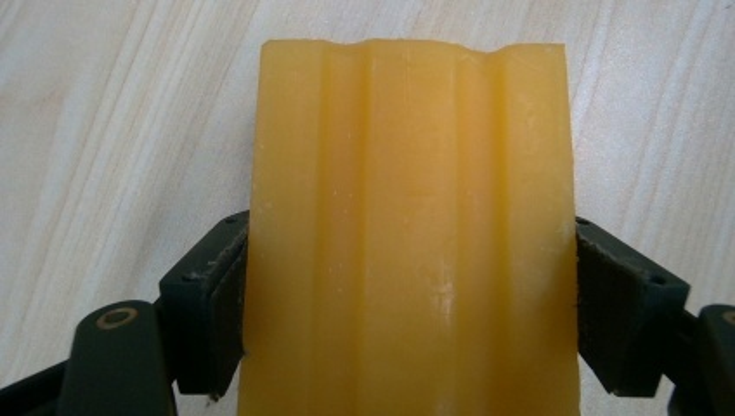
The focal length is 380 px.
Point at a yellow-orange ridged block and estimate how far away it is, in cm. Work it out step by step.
Pixel: (408, 234)
Opposite edges: (248, 227), (574, 227)
Apparent span = 574 - 248 = 326 px
True span ≈ 6.5 cm
Distance from the camera = focal length * true span / apparent span = 380 * 6.5 / 326 = 7.6 cm
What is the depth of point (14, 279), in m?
0.116
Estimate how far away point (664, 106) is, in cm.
11.2
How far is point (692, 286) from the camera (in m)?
0.106
